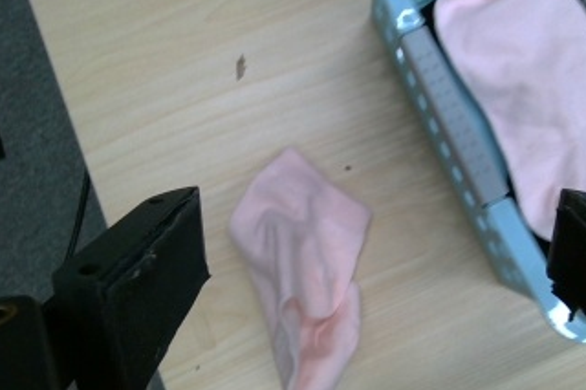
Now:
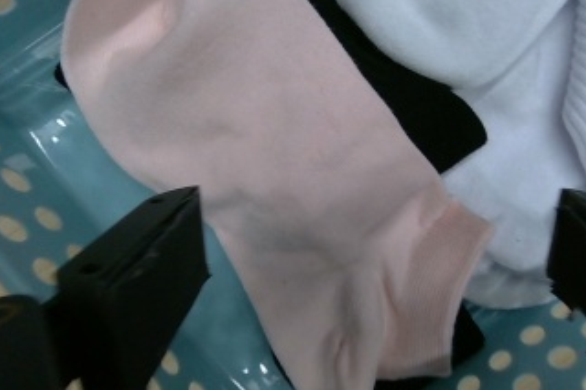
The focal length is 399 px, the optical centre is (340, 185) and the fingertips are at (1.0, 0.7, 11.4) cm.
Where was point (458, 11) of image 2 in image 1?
out of view
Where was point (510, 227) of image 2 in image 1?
out of view
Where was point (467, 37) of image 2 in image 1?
out of view
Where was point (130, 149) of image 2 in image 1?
[461, 53]
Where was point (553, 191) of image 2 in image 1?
out of view
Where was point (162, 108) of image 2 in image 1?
[482, 35]
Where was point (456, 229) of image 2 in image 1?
out of view
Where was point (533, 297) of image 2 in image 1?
out of view
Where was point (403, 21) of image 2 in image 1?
out of view
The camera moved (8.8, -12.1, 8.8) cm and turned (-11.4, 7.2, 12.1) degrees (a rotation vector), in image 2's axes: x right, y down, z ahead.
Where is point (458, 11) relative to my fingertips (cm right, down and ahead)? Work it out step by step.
Match in image 1: out of view, so can't triangulate
Depth ≈ 13.0 cm
Right of the camera = (x − centre x) × depth ÷ focal length = (458 − 340) × 13.0 ÷ 399 = 3.8 cm
Down from the camera = (y − centre y) × depth ÷ focal length = (11 − 185) × 13.0 ÷ 399 = -5.7 cm
Offset = (right, down, depth) − fingertips = (3.8, -5.7, 13.0) − (1.0, 0.7, 11.4) = (2.8, -6.4, 1.6) cm
Between the fingers? no
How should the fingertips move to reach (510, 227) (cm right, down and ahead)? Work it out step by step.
Match in image 1: out of view, so can't triangulate
Depth ≈ 15.0 cm
Right of the camera = (x − centre x) × depth ÷ focal length = (510 − 340) × 15.0 ÷ 399 = 6.4 cm
Down from the camera = (y − centre y) × depth ÷ focal length = (227 − 185) × 15.0 ÷ 399 = 1.6 cm
Offset = (right, down, depth) − fingertips = (6.4, 1.6, 15.0) − (1.0, 0.7, 11.4) = (5.4, 0.9, 3.6) cm
Between the fingers? no
